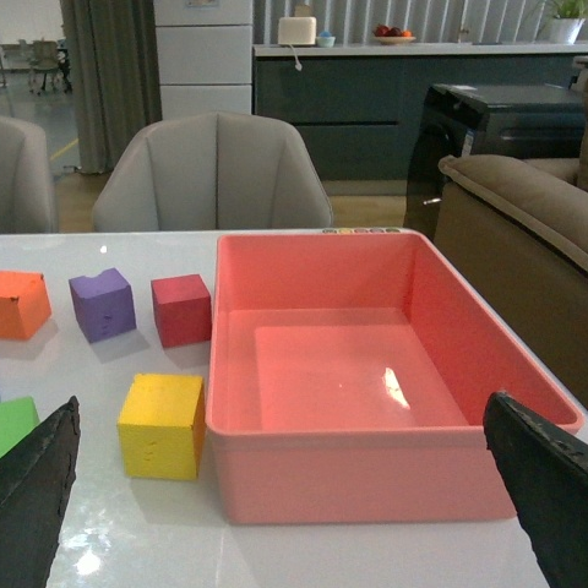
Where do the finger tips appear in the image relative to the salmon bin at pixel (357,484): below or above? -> above
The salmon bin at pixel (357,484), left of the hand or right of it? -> right
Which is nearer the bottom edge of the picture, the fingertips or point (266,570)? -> point (266,570)
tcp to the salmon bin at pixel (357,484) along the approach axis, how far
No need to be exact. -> 0.15 m
